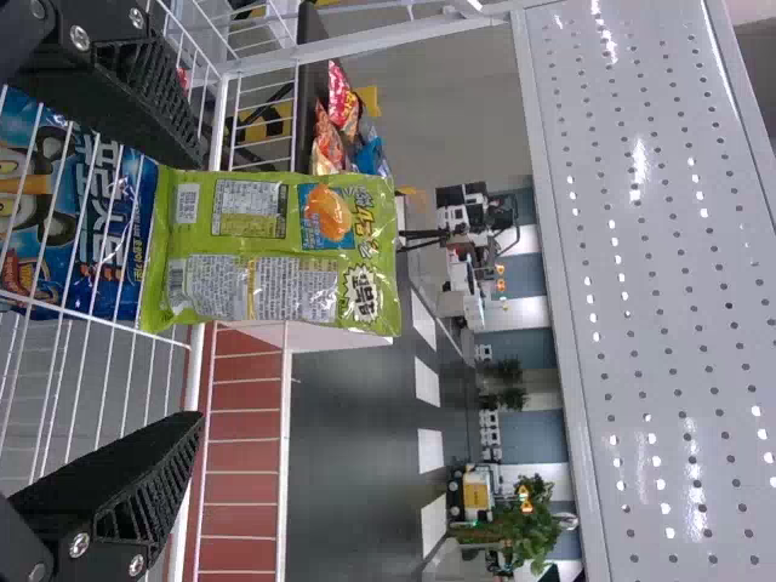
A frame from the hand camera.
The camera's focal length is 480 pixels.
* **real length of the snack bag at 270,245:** 222 millimeters.
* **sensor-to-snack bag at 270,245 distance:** 426 millimeters.
